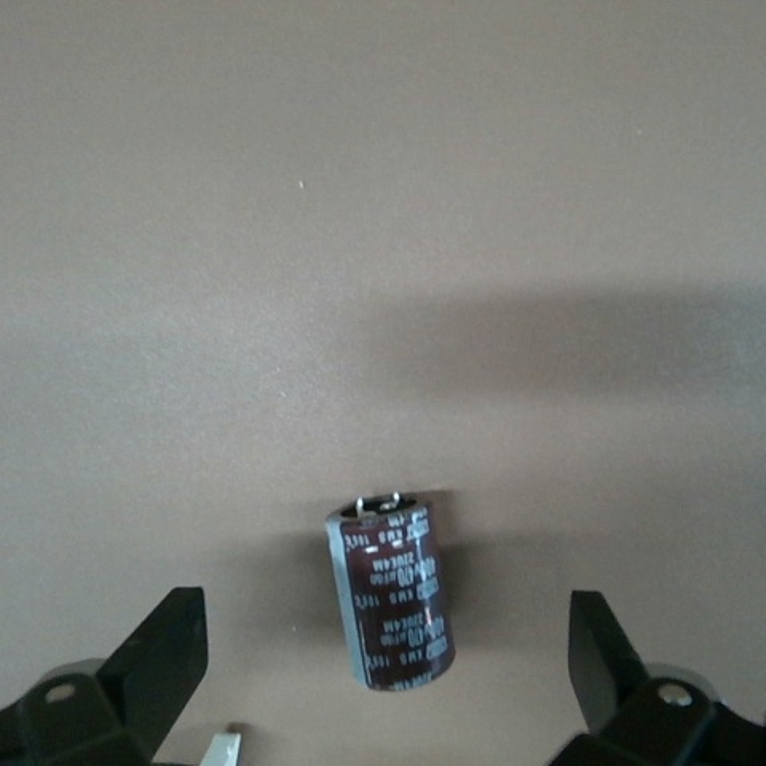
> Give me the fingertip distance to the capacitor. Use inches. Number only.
0.7
